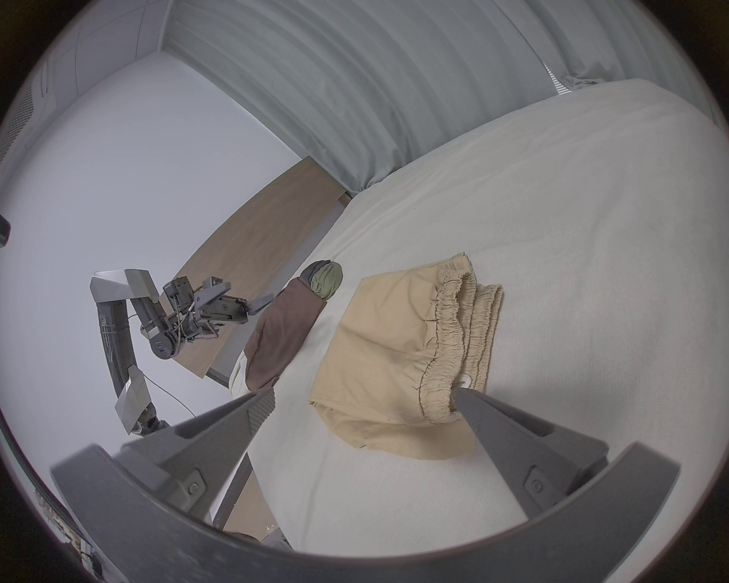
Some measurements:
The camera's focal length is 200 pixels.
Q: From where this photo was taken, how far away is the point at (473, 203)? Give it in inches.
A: 13.5 in
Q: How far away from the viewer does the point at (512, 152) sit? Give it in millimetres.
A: 355 mm
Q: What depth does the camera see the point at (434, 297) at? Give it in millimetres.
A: 222 mm
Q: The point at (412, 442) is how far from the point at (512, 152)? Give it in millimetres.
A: 631 mm
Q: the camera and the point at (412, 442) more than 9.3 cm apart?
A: yes
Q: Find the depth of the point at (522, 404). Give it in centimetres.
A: 12.2 cm
